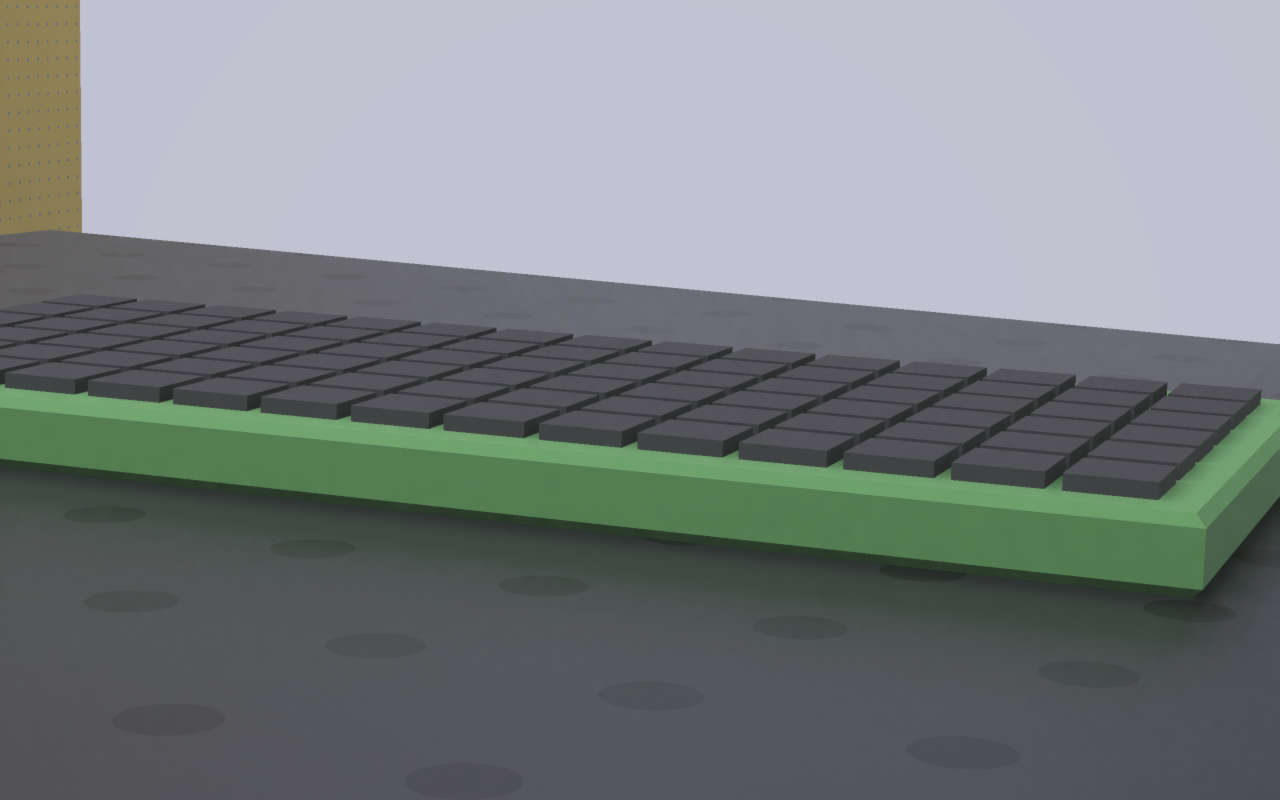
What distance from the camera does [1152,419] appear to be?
0.485 meters

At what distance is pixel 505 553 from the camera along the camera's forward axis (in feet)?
1.430

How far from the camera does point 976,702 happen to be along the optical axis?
35.3cm

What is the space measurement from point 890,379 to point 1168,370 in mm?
164

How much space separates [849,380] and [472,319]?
22.5 cm

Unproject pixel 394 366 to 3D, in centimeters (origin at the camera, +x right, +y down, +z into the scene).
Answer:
(-5.0, -0.7, 52.6)

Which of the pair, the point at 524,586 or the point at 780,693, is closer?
the point at 780,693

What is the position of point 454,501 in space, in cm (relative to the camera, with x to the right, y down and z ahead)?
(-3.3, 1.8, 46.2)

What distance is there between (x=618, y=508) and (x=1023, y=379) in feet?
0.386

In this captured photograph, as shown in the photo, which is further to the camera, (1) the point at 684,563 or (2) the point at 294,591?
(1) the point at 684,563

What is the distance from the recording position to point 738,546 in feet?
1.458

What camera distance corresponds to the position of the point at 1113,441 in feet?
1.511

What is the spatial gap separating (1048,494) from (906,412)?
6.7 centimetres

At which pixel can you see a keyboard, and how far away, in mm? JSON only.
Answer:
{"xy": [650, 438], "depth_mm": 456}

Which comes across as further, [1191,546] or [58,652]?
[1191,546]

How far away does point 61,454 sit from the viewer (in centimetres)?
49.1

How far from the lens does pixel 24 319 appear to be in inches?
22.86

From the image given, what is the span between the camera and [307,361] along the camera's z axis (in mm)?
530
